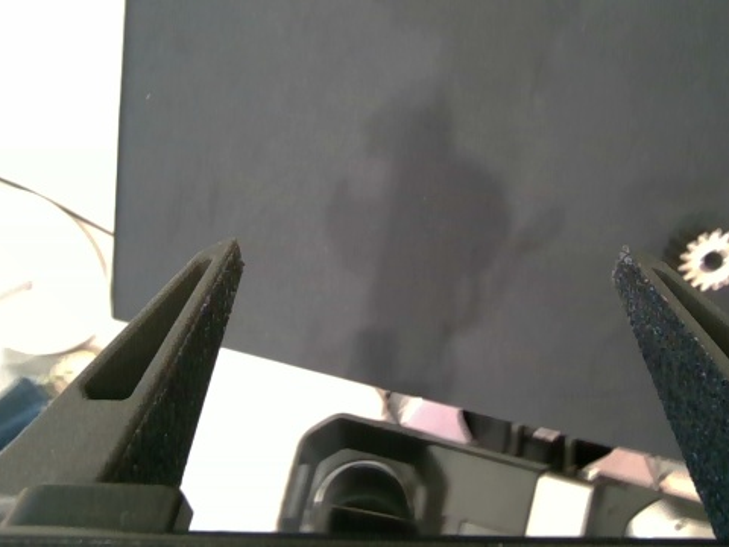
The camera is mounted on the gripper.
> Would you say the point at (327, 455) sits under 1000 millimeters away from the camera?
Yes.
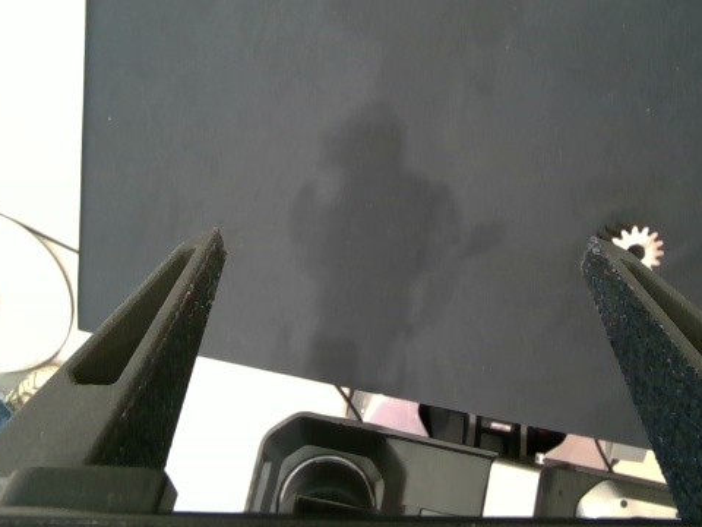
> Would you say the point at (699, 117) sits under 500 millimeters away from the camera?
Yes.
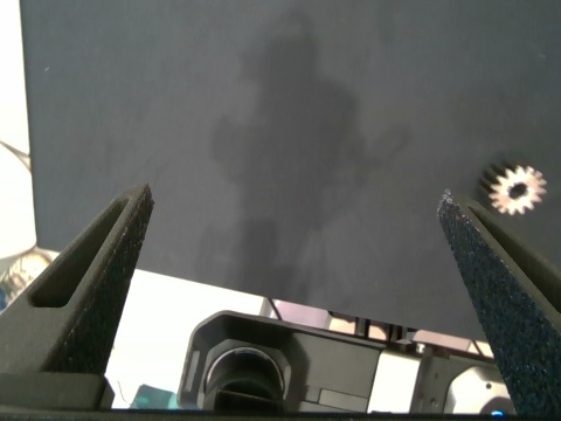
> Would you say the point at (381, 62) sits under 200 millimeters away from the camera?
No.
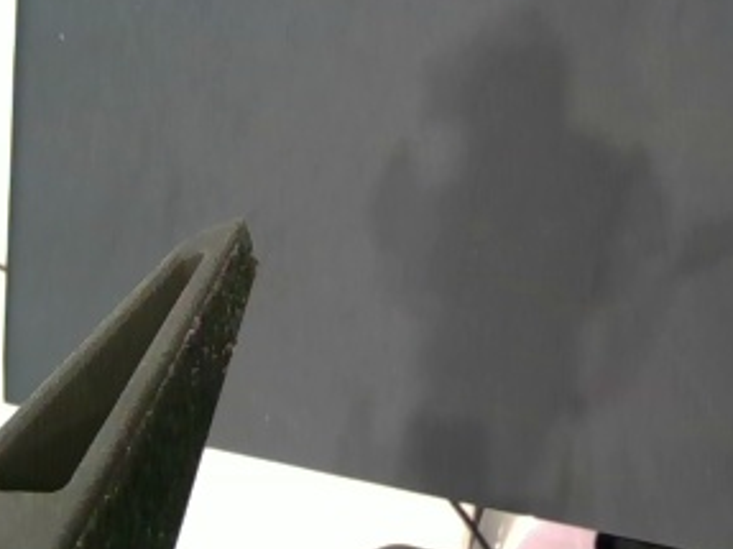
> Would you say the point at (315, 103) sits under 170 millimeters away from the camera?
No.
